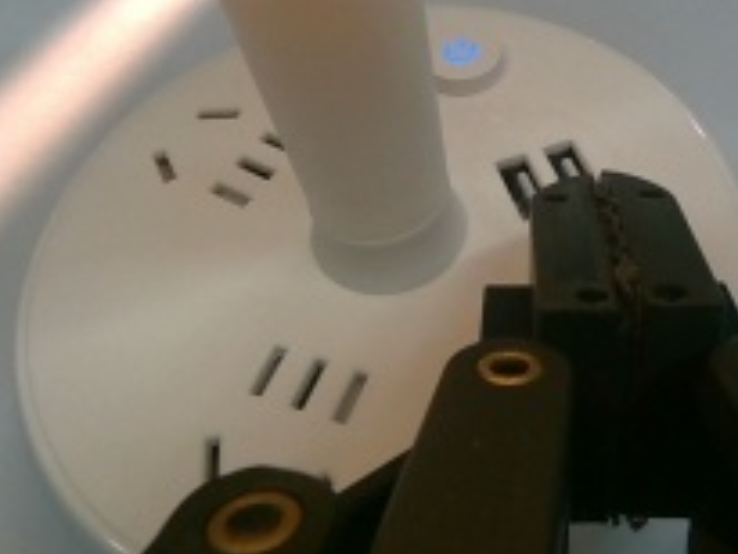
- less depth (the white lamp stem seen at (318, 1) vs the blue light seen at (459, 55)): the white lamp stem
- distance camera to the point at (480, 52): 13.9 cm
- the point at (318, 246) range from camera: 12.0 cm
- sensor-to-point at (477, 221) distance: 12.1 cm
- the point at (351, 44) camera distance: 8.4 cm
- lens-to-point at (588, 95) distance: 13.2 cm
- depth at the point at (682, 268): 7.7 cm
